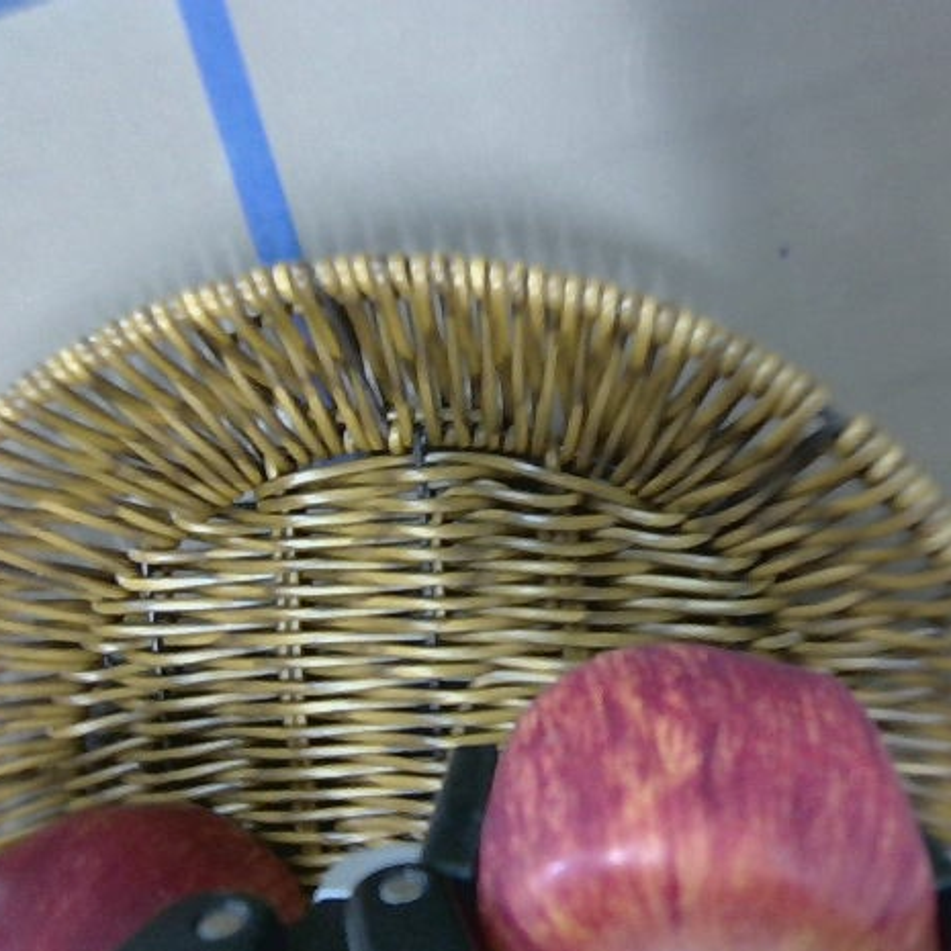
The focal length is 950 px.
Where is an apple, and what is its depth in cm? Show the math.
Location: (698, 819)
Opposite edges: (485, 812), (911, 812)
Apparent size = 911 - 485 = 426 px
Real size ≈ 5.3 cm
Distance from the camera = focal length × real size / apparent size = 950 × 5.3 / 426 = 11.8 cm
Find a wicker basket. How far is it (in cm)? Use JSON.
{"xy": [270, 551], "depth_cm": 20.1}
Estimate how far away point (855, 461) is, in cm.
15.9
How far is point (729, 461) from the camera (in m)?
0.179
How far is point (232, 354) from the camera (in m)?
0.171
